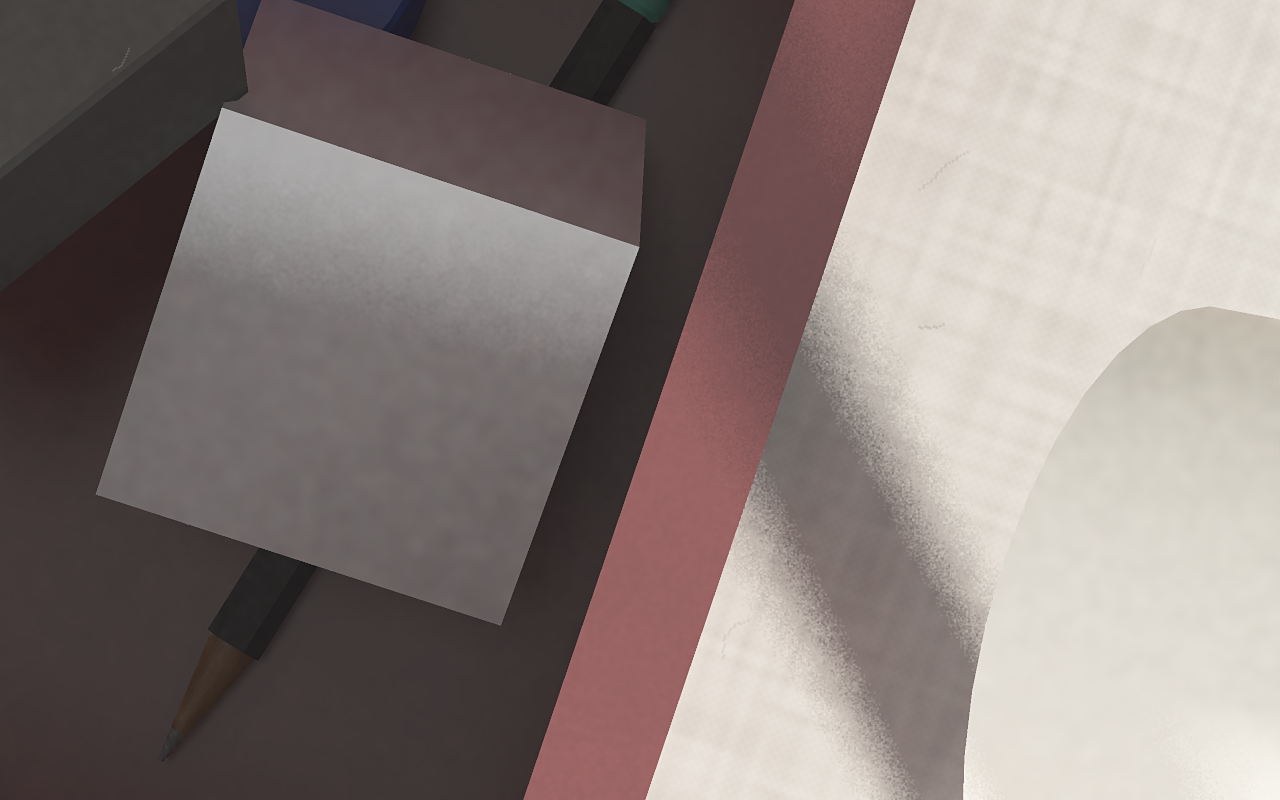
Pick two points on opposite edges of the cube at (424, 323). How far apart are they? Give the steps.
True size ≈ 5.2 cm
Opposite edges: (178, 241), (590, 379)
Size in pixels = sqrt((590 - 178)^2 + (379 - 241)^2) = 434 px
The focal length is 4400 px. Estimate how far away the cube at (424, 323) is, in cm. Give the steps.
Distance from the camera = focal length * true size / size in pixels = 4400 * 5.2 / 434 = 52.7 cm
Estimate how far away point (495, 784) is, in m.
0.59
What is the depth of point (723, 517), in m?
0.42
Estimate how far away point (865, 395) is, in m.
0.60
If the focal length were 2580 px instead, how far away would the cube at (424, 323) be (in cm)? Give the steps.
Distance from the camera = focal length * true size / size in pixels = 2580 * 5.2 / 434 = 30.9 cm
